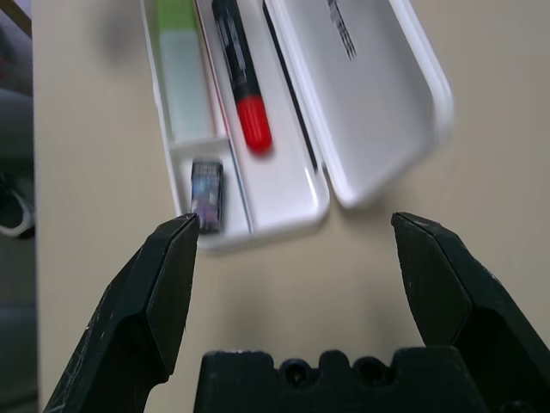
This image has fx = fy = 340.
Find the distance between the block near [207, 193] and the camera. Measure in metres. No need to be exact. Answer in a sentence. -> From the viewpoint of this photo, the block near [207, 193] is 0.18 metres away.
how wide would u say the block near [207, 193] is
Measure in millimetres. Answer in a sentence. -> The block near [207, 193] has a width of 17 millimetres.
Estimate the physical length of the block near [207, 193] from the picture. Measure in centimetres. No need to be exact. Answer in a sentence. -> The real-world length of the block near [207, 193] comes to approximately 4 centimetres.
